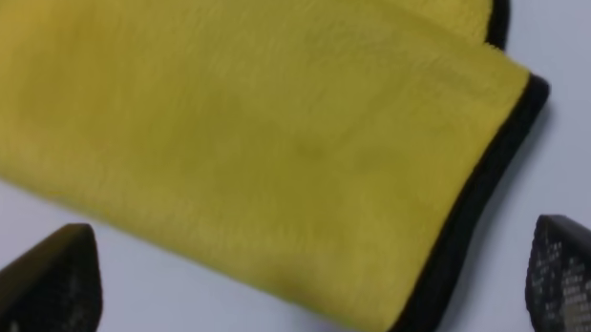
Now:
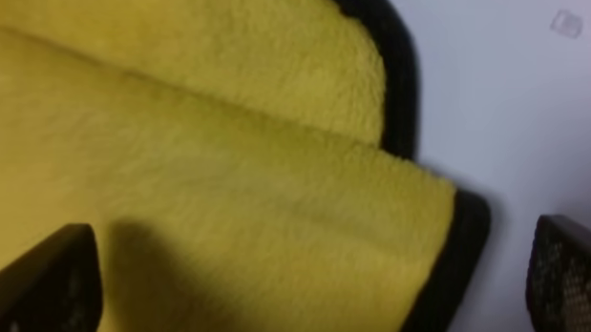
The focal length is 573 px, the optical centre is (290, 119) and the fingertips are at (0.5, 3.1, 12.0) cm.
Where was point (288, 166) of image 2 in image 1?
[430, 39]
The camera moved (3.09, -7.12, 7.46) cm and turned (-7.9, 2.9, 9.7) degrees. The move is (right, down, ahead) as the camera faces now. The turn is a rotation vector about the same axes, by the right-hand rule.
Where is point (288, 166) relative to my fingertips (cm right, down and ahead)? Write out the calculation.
Same point in image 1: (430, 39)
Lens distortion: small
With the camera's turn undone = (430, 39) rotated by (7.9, -2.9, -9.7) degrees = (381, -63)
Shift in y = -63 - 166 = -229 px
Pixels from centre = -63 - 119 = -182 px
Depth = (focal length × move down - pixels from centre × move ahead) / shift = (573 × (-7.12) - (-182) × 7.46) / (-229) = (-4079.76 - (-1357.72)) / (-229) = -2722.04 / (-229) = 11.9 cm
Right of the camera = (x - centre x) × depth / focal length = (288 - 290) × 11.9 / 573 = 0.0 cm
Down from the camera = (y - centre y) × depth / focal length = (166 - 119) × 11.9 / 573 = 1.0 cm
From the fingertips = (right, down, depth) - fingertips = (0.0, 1.0, 11.9) - (0.5, 3.1, 12.0) = (-0.5, -2.1, -0.1) cm
Would the fingertips close on that exact spot? no
